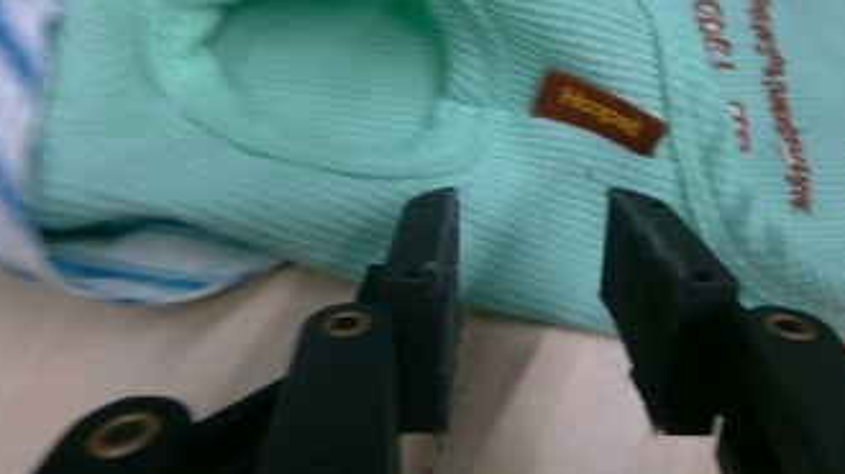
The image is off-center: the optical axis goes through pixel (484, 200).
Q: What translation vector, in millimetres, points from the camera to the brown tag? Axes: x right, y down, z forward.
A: 21, -22, 127
